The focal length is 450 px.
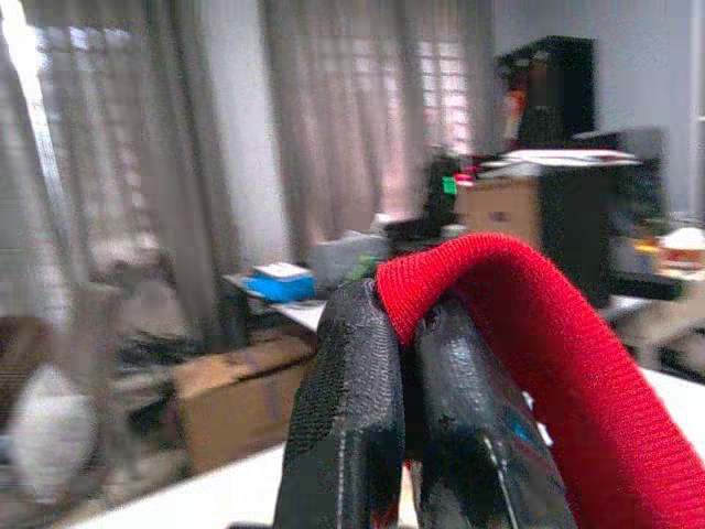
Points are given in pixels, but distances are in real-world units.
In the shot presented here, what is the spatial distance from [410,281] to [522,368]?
0.030 meters

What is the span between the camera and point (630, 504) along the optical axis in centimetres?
7.6

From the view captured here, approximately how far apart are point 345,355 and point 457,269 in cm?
2.5

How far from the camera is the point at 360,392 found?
0.061 metres

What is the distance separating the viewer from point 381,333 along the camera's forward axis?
0.233 ft

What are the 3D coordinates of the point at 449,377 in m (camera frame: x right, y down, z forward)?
(0.013, 0.015, 0.063)

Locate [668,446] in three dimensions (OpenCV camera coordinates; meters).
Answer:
(0.052, 0.030, 0.074)

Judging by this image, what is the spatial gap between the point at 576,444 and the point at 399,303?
0.142ft

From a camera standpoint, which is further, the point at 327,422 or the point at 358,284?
the point at 358,284

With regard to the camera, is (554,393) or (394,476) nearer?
(394,476)

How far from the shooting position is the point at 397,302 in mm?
75

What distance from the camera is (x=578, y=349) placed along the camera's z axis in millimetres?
78

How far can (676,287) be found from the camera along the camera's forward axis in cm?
96.1

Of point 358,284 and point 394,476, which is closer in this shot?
point 394,476

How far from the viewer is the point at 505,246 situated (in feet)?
0.246

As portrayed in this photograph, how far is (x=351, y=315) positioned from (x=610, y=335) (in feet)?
0.146

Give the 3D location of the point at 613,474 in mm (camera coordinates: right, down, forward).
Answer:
(45, 36, 77)

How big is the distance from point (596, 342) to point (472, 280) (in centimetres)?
2.3

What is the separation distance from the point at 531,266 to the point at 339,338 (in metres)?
0.034

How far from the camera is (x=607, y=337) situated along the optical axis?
0.250ft

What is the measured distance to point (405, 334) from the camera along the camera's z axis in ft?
0.243
